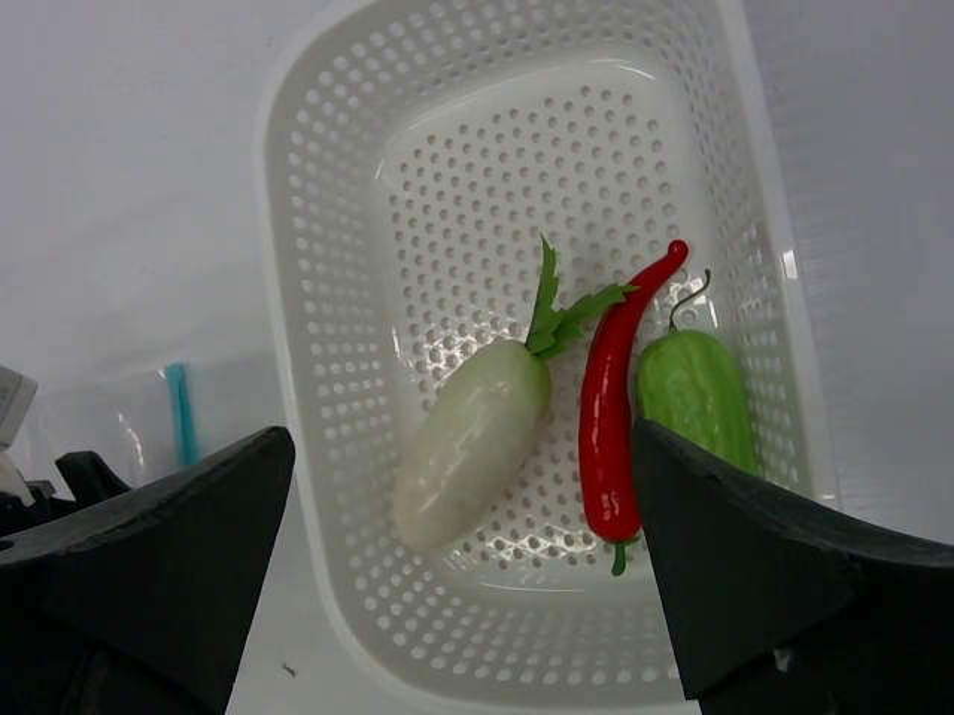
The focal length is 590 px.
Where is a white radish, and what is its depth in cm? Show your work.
Location: (485, 423)
Opposite edges: (410, 545), (554, 308)
Size in the image = √((554 - 410)² + (545 - 308)²) = 277 px
Actual size ≈ 14.9 cm
Depth = focal length · actual size / size in the image = 590 · 14.9 / 277 = 31.7 cm
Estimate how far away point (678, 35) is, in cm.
27.4
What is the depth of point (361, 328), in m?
0.35
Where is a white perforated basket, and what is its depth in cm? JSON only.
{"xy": [444, 133], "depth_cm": 35.5}
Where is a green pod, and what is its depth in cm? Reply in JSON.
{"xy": [690, 388], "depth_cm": 27.0}
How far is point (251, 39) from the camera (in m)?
0.40
